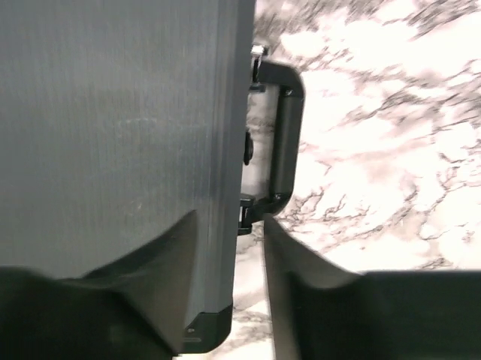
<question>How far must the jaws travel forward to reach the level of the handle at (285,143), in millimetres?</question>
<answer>The handle at (285,143): 111 millimetres.</answer>
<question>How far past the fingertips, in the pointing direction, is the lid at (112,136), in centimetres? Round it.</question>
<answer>Roughly 5 centimetres.</answer>
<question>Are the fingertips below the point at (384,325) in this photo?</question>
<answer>No.</answer>
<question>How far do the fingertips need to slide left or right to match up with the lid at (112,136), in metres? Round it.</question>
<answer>My estimate is 0.07 metres left.</answer>
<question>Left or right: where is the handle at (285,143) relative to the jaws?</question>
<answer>Right, that's it.</answer>
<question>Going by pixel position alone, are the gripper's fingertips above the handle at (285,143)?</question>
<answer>No.</answer>
